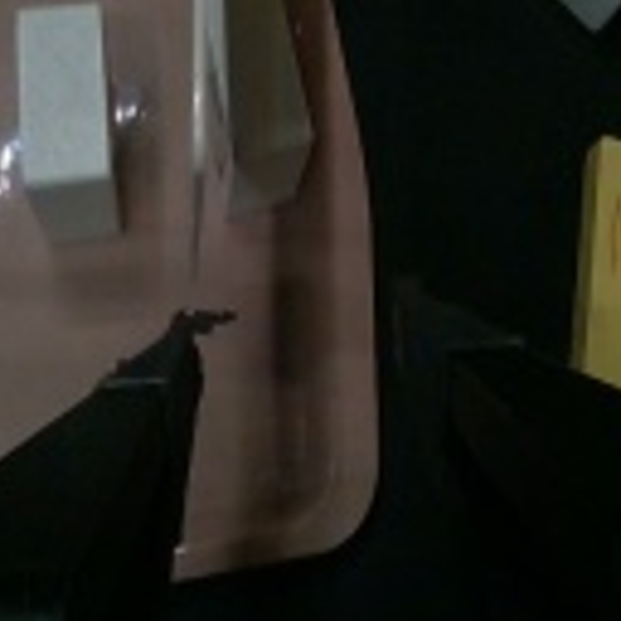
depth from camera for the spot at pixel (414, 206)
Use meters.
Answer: Around 0.244 meters
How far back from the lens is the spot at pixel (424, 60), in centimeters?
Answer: Around 25.1 centimeters
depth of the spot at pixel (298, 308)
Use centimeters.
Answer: Around 23.1 centimeters
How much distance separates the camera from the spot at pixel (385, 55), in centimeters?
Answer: Around 24.9 centimeters
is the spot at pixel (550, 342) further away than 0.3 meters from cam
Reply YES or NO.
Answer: NO
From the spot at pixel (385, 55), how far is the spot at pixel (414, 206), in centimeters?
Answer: Around 3.9 centimeters
